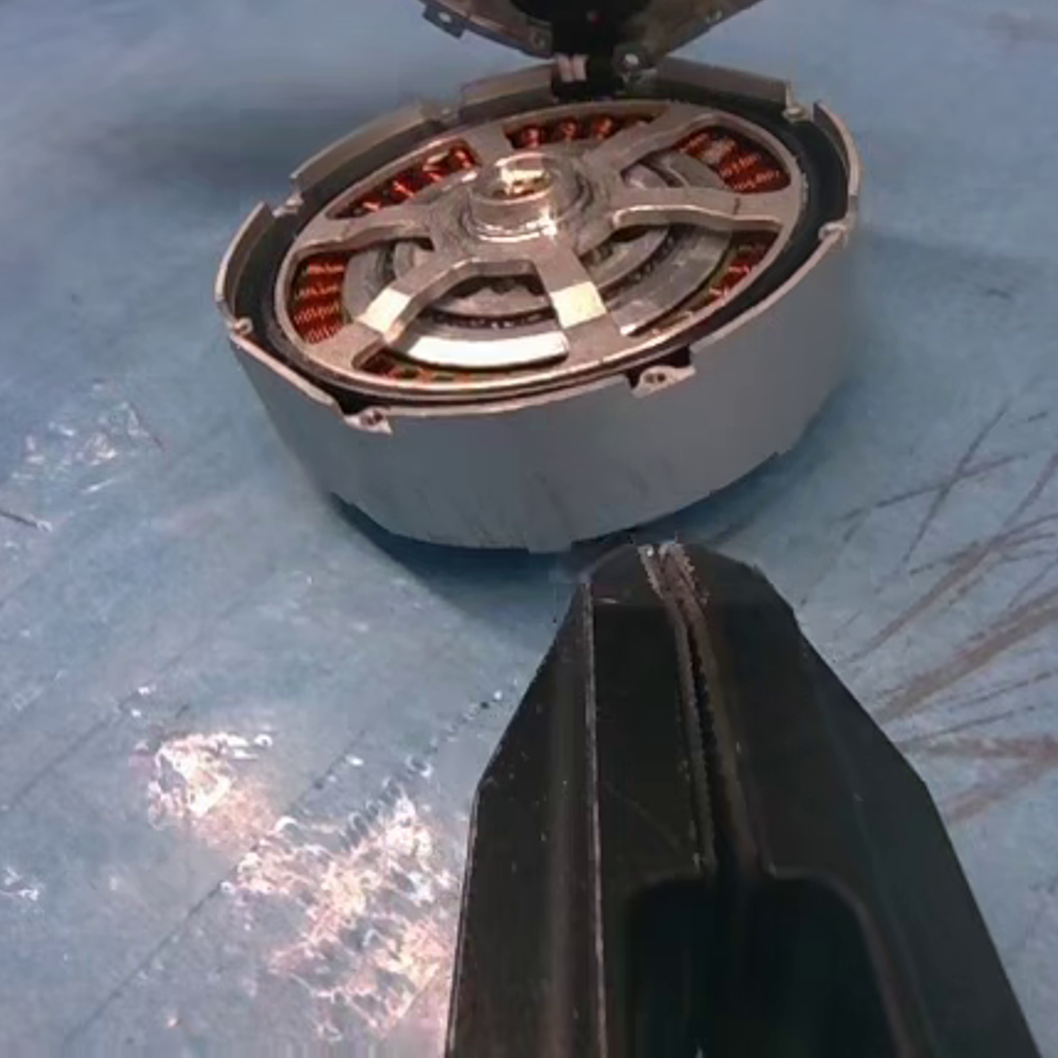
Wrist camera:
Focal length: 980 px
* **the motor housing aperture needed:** 3.6 in.
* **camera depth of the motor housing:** 4.8 in.
